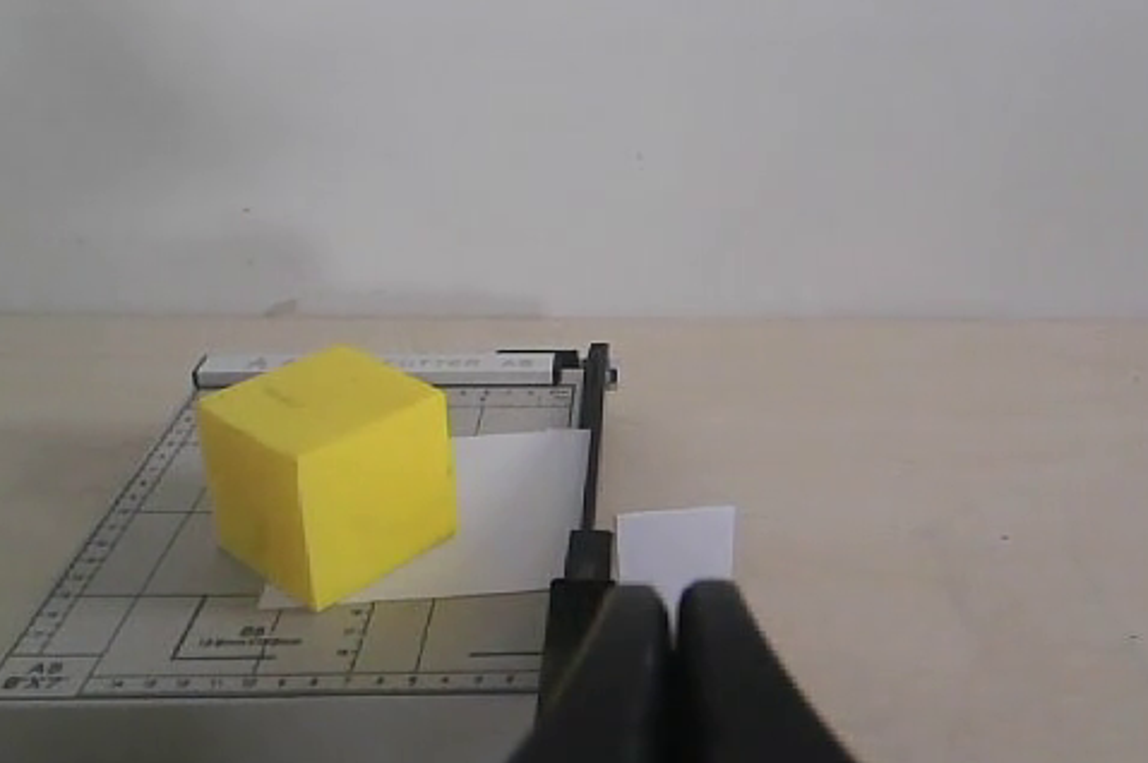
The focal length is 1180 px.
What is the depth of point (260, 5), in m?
0.617
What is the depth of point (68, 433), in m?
0.589
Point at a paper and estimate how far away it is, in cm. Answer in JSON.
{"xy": [519, 478], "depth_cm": 47.6}
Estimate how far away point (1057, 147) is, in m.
0.655
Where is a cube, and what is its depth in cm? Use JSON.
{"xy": [327, 449], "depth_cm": 38.5}
